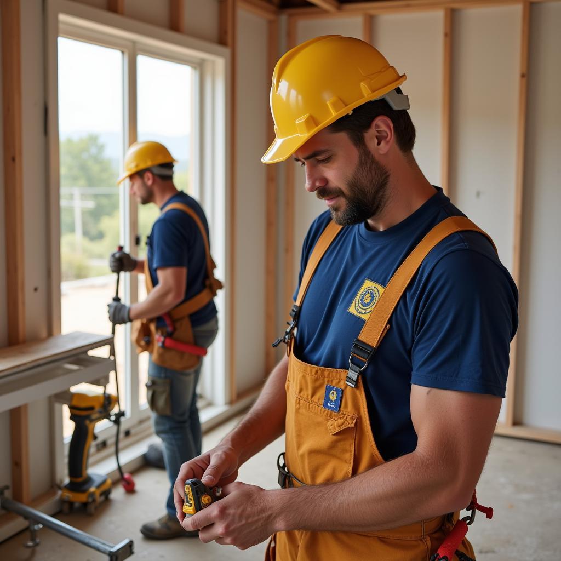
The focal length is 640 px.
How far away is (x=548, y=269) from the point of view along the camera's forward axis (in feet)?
14.4

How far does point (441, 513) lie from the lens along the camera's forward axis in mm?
1150

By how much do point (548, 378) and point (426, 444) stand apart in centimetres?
374

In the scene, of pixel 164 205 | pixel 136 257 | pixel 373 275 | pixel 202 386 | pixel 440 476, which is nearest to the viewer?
pixel 440 476

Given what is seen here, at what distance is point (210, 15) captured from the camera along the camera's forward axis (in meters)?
4.33

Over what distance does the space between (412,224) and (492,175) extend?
11.3 ft

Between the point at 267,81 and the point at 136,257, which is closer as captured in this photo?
the point at 136,257

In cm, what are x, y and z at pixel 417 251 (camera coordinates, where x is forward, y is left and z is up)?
(123, -26, 5)

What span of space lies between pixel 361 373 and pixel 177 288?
193 cm

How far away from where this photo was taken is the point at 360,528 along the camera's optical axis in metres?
1.18

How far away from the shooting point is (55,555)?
2936 millimetres

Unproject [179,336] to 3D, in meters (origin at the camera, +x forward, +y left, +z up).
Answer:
(3.19, 0.50, -0.28)

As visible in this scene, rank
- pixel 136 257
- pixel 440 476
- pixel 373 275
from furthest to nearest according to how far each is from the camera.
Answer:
pixel 136 257, pixel 373 275, pixel 440 476

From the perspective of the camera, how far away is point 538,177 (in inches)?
172

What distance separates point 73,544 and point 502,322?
2632 millimetres

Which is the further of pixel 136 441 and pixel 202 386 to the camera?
pixel 202 386

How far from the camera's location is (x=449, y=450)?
1101 millimetres

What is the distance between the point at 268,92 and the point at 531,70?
196 cm

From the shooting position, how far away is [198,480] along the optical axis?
4.26ft

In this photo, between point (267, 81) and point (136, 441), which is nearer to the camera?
point (136, 441)

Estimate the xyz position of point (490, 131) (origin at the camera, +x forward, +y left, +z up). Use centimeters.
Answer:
(445, -146, 103)

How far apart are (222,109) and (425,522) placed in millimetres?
3703

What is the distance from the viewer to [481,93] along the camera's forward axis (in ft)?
14.6
